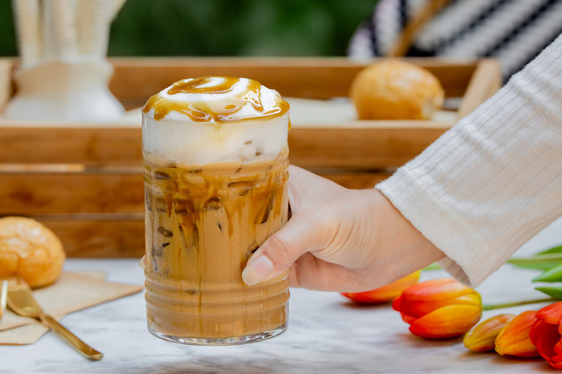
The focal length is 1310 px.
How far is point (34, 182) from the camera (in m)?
0.959
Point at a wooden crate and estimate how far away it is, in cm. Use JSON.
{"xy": [109, 156], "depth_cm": 95.6}
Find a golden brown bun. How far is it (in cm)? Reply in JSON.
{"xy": [18, 251], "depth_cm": 85.8}
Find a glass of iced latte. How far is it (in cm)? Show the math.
Location: (212, 210)
Edges: (210, 343), (217, 77)
Size in pixels = √((217 − 210)² + (343 − 77)²) = 266 px
Real size ≈ 13.9 cm
Depth = focal length × real size / size in pixels = 1310 × 13.9 / 266 = 68.5 cm
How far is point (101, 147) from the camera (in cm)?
95.4
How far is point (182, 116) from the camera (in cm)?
66.1
